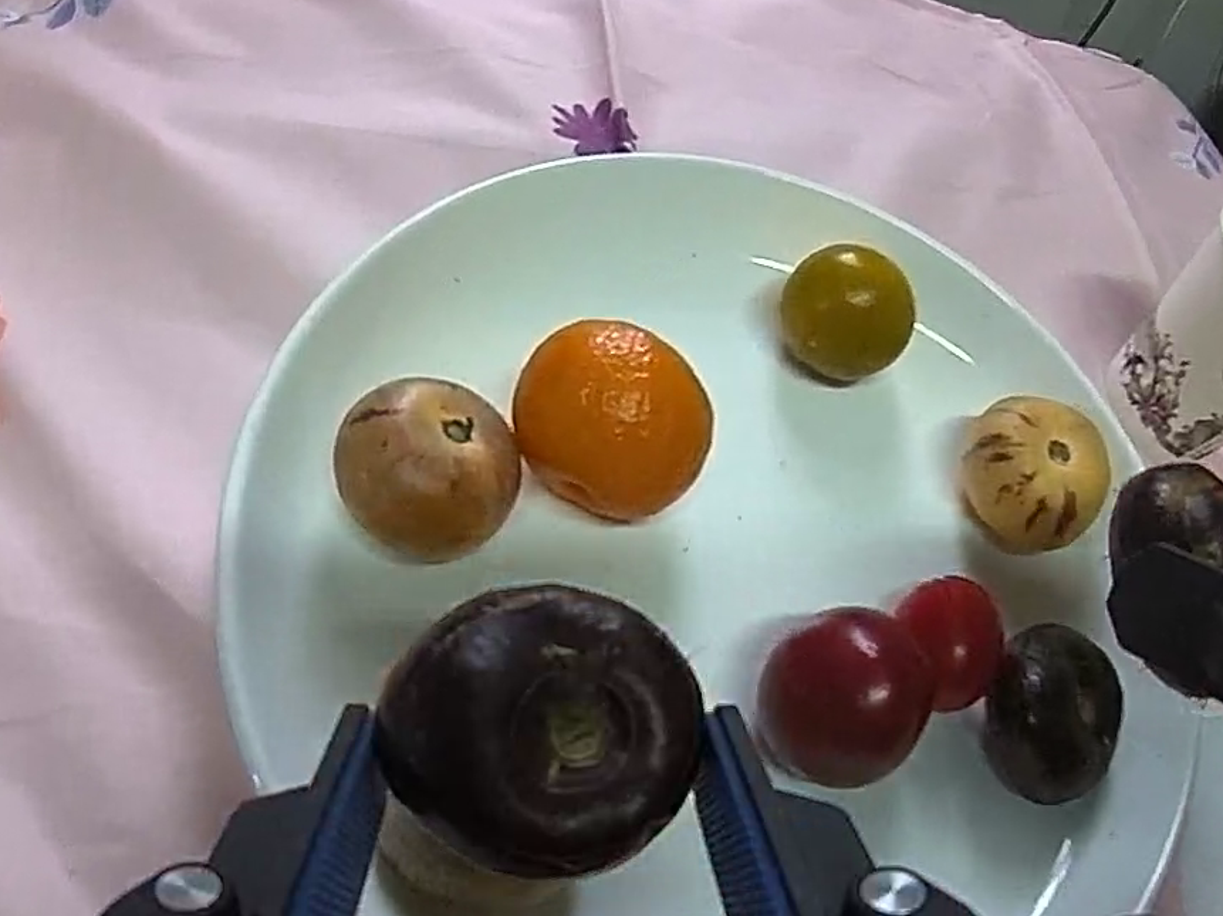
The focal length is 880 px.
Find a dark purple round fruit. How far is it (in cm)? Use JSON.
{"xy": [541, 749], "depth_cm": 10.8}
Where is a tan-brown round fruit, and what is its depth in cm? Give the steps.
Pixel: (428, 469)
Opposite edges: (366, 393), (488, 541)
Apparent size = √((488 - 366)² + (541 - 393)²) = 192 px
Actual size ≈ 4.1 cm
Depth = focal length · actual size / apparent size = 880 · 4.1 / 192 = 18.8 cm
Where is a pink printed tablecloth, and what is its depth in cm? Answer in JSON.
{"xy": [41, 171], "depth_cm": 23.5}
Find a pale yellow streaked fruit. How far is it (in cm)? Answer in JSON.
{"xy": [1036, 469], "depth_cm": 20.9}
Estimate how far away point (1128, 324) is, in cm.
29.3
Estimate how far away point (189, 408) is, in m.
0.21
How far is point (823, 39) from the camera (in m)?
0.34
